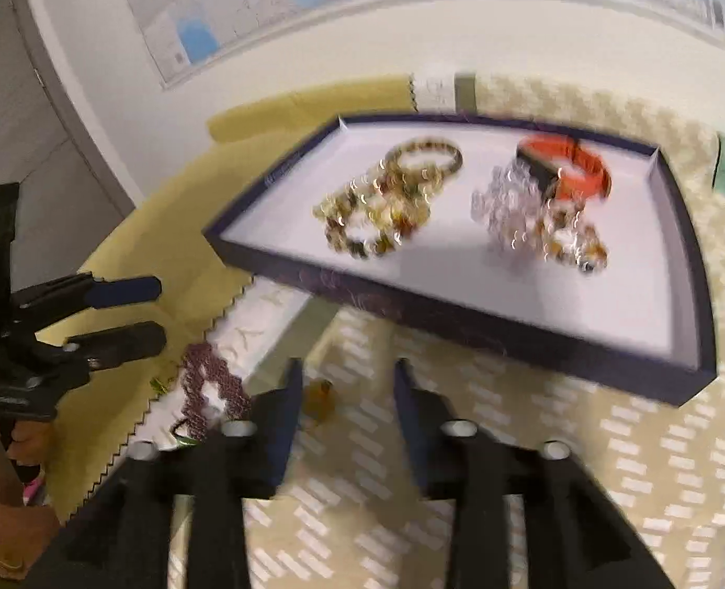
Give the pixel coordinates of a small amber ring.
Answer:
[319, 395]

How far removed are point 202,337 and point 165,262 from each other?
0.12m

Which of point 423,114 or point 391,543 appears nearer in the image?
point 391,543

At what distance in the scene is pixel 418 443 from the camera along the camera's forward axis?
0.258 feet

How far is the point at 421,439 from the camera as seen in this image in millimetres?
78

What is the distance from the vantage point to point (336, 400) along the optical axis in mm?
138

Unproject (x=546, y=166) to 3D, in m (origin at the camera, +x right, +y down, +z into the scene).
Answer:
(0.115, -0.078, 0.163)

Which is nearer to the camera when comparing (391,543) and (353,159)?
(391,543)

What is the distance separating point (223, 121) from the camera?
478 mm

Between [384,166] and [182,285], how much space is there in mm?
184

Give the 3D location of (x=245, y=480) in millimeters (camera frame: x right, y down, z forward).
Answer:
(-26, 42, 60)

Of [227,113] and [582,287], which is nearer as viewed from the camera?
[582,287]

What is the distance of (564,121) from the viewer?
0.748 feet

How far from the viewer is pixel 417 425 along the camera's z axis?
0.271 ft

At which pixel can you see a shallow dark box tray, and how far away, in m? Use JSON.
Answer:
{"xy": [500, 327], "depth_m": 0.112}

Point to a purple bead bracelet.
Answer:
[210,374]

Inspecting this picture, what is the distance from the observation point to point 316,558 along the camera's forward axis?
9.3 cm

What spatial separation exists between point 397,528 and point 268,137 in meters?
0.47

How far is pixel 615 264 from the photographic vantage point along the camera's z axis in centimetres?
13.5

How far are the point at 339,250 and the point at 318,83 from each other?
314mm
